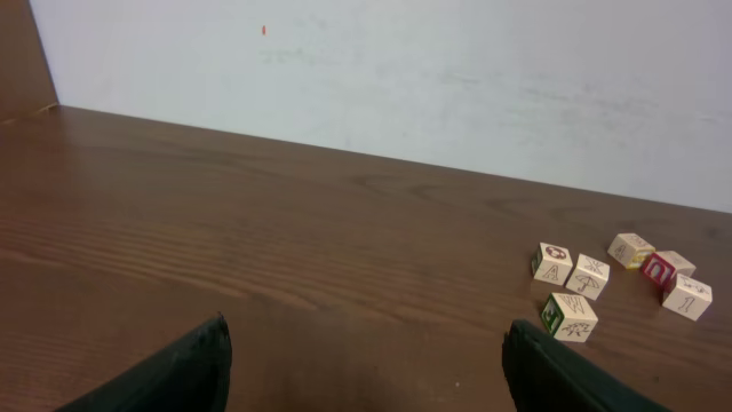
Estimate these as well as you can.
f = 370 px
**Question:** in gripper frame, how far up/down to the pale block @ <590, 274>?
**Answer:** Down: 149 mm.

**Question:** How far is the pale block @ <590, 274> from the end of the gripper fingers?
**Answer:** About 352 mm.

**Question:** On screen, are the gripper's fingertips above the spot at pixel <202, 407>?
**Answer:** Yes.

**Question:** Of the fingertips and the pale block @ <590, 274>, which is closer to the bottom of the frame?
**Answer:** The fingertips.

